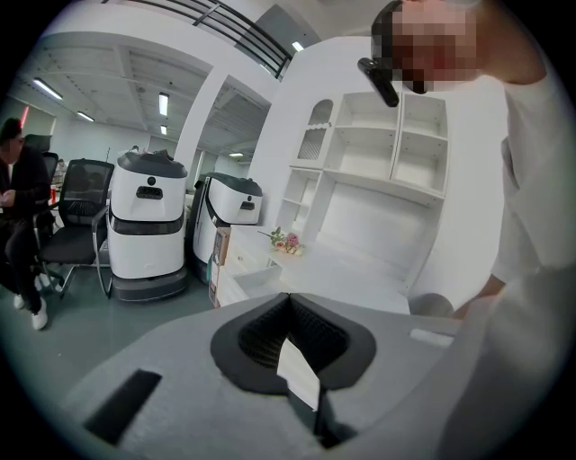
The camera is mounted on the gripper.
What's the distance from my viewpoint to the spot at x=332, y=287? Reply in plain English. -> The spot at x=332, y=287 appears at a camera distance of 467 mm.
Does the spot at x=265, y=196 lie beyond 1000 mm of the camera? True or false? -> True
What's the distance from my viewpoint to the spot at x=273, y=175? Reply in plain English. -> In this image, the depth of the spot at x=273, y=175 is roughly 1488 mm.
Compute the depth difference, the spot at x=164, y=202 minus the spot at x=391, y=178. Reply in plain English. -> In this image, the spot at x=164, y=202 is behind the spot at x=391, y=178 by roughly 122 mm.
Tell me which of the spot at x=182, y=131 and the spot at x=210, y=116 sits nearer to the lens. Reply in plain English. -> Of the spot at x=182, y=131 and the spot at x=210, y=116, nearest the camera position is the spot at x=182, y=131.
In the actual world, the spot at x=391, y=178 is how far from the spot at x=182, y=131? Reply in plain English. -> Measured in 3D, the distance from the spot at x=391, y=178 to the spot at x=182, y=131 is 1926 mm.
